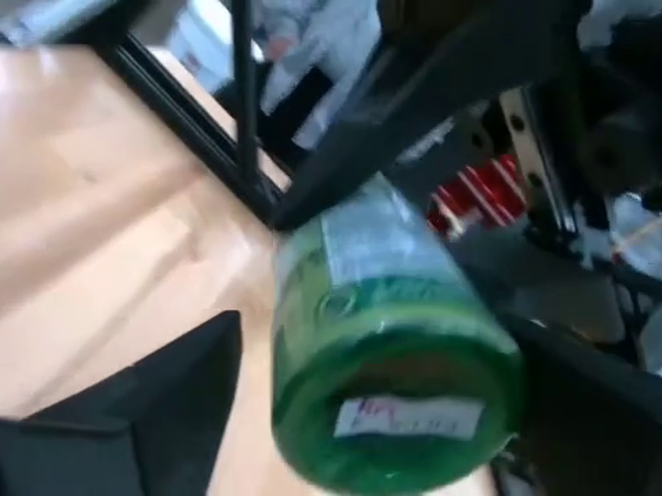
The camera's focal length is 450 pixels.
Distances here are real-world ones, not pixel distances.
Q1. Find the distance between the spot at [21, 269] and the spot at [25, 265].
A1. 0.5 cm

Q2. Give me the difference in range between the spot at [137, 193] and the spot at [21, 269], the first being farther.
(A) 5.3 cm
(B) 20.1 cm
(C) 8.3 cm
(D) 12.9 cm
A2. (D)

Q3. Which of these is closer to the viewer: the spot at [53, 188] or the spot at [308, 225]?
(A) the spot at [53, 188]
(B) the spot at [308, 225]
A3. (B)

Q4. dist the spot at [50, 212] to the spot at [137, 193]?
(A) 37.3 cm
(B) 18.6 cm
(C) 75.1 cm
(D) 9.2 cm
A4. (D)

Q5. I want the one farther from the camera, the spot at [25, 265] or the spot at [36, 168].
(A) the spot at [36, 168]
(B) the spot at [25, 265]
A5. (A)

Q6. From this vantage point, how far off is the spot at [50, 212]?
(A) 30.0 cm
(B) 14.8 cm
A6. (A)

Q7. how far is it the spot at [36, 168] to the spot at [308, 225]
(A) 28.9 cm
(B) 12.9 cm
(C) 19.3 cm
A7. (A)

